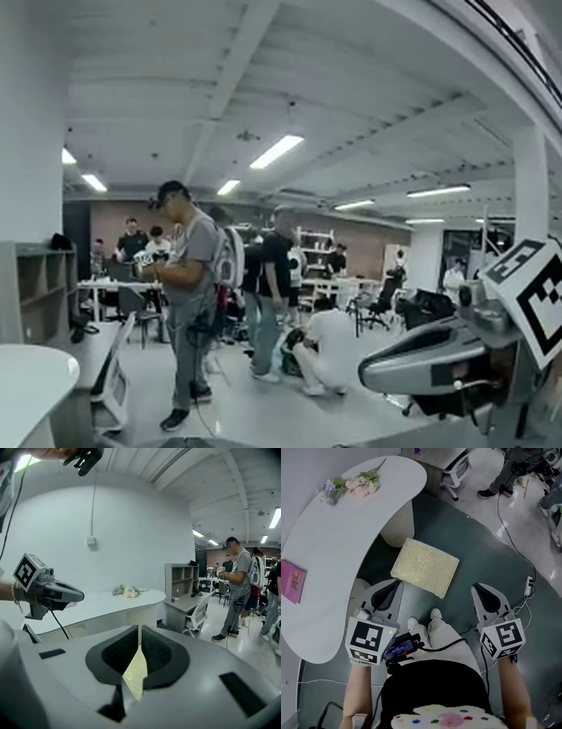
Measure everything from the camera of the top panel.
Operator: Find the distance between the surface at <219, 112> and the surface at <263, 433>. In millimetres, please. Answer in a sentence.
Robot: In the real scene, the surface at <219, 112> and the surface at <263, 433> are separated by 3672 mm, point to point.
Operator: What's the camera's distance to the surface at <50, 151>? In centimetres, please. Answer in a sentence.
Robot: Looking through the camera, the surface at <50, 151> is about 145.2 cm away.
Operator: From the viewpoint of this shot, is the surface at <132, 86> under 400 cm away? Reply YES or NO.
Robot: YES
